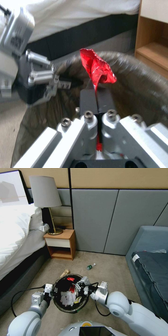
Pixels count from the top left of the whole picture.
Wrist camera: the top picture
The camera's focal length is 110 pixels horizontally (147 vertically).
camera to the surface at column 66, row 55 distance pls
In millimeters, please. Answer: 804 mm
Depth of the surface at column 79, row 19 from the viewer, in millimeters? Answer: 705 mm
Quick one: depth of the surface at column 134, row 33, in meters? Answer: 0.998 m
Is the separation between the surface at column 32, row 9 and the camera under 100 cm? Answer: Yes
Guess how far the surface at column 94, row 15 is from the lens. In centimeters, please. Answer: 74.4 cm
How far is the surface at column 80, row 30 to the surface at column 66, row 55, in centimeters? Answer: 15.9 cm
